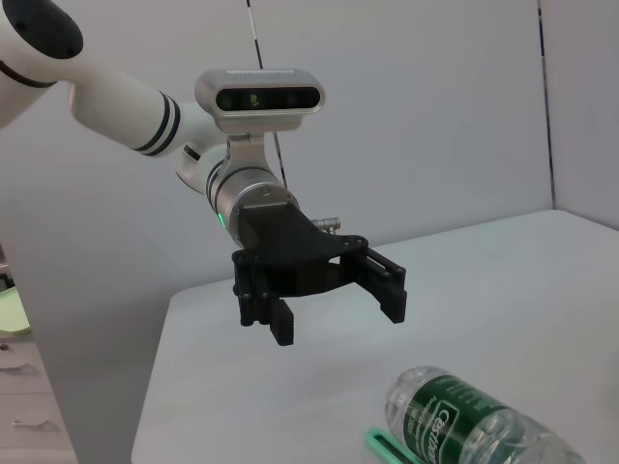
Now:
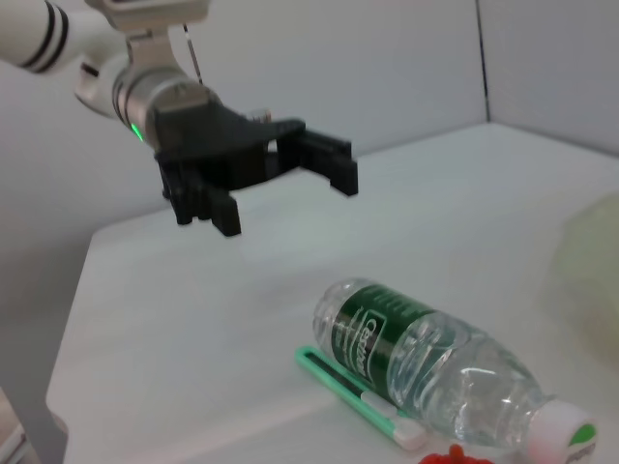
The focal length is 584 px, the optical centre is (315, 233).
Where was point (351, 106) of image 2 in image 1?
[418, 189]
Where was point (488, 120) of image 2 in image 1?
[554, 206]
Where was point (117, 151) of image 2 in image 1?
[200, 222]
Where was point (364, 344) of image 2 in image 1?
[436, 434]
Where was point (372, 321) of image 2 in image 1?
[445, 412]
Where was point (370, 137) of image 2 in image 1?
[436, 218]
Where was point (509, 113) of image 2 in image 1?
[575, 202]
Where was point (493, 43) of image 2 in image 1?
[560, 135]
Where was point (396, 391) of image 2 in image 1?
out of view
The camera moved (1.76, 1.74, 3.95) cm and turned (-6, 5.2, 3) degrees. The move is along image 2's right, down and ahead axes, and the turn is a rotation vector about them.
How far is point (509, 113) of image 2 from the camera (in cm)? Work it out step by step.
Same point in image 1: (575, 202)
Lens distortion: small
Without the rotation = (575, 202) rotated by (6, -5.2, -3) degrees = (513, 130)
Disparity in y = 130 − 113 = 17 px
Pixels from centre = 130 − 233 = -103 px
Depth = (focal length × move down − pixels from centre × move ahead) / disparity = (584 × 1.74 − (-103) × 3.95) / 17 = (1016.16 − (-406.85)) / 17 = 1423.01 / 17 = 83.7 cm
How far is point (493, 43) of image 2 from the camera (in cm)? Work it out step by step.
Same point in image 1: (560, 135)
Lens distortion: small
Without the rotation = (560, 135) rotated by (6, -5.2, -3) degrees = (498, 64)
Disparity in y = 64 − 43 = 21 px
Pixels from centre = 64 − 233 = -169 px
Depth = (focal length × move down − pixels from centre × move ahead) / disparity = (584 × 1.74 − (-169) × 3.95) / 21 = (1016.16 − (-667.55)) / 21 = 1683.71 / 21 = 80.2 cm
